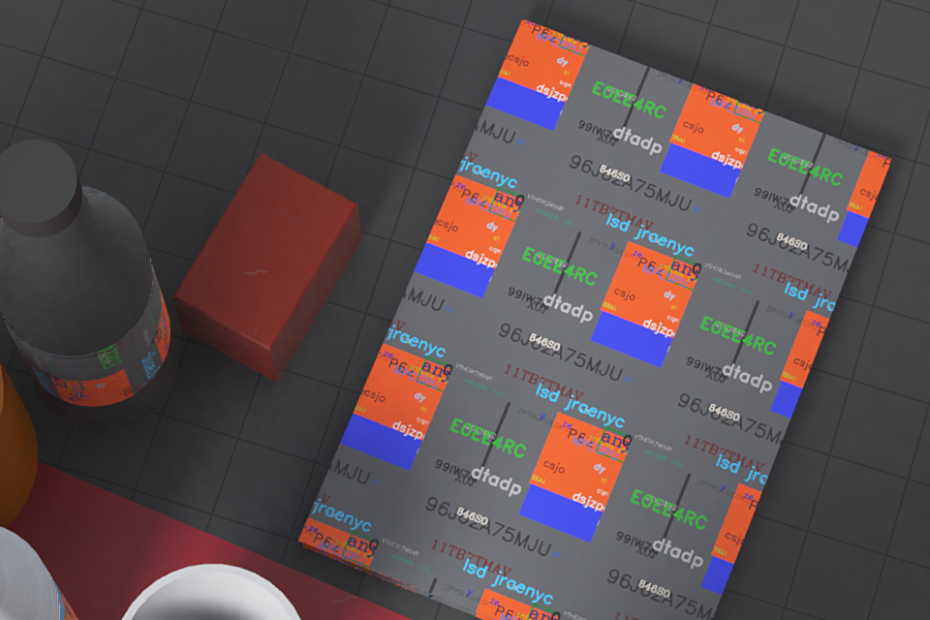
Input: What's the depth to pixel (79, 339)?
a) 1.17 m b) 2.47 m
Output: a
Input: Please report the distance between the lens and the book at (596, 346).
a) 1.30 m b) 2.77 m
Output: a
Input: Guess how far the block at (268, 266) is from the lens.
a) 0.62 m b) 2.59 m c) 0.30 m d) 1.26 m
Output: d
